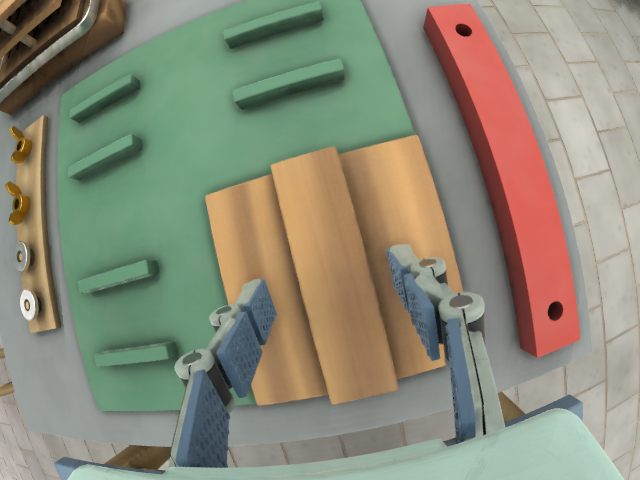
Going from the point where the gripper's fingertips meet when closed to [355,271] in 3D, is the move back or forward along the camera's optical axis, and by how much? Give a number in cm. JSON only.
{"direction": "forward", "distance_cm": 3.0}

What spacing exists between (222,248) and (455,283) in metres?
0.167

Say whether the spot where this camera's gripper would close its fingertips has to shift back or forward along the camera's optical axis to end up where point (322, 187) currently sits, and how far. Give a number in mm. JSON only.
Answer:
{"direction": "forward", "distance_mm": 36}

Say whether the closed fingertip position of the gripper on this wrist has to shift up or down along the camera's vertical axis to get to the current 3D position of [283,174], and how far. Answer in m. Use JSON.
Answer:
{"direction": "up", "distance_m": 0.071}

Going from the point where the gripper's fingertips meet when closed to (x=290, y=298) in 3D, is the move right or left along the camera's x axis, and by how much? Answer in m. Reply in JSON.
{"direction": "left", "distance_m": 0.025}

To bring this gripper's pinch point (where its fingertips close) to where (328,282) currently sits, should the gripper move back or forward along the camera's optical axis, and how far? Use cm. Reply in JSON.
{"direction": "forward", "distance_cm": 3.1}

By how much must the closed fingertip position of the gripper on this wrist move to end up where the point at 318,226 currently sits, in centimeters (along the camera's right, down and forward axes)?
(-0.6, -3.8, 3.4)

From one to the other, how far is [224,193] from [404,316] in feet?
0.513

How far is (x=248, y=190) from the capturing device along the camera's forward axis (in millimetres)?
237

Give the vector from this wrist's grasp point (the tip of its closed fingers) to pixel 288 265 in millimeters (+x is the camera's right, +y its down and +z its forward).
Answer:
(-27, -12, 62)

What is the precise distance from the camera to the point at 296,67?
0.840ft

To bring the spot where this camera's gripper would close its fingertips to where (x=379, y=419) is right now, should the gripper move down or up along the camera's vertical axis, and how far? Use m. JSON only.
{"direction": "down", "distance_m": 0.113}

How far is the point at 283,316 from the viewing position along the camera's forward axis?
0.746 ft

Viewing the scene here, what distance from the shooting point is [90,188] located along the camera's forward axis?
0.276m

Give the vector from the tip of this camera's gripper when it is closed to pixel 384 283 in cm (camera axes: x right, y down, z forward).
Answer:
(3.9, 0.0, 5.3)

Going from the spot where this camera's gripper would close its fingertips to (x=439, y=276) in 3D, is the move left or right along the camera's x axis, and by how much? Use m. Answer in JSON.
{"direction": "right", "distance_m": 0.047}

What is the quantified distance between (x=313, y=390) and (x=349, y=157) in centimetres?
16.8

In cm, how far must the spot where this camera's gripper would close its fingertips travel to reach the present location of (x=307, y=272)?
3.7

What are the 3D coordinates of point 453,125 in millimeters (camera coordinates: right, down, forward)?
(108, -92, 243)

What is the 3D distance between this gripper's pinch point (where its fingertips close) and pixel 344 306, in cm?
3.3
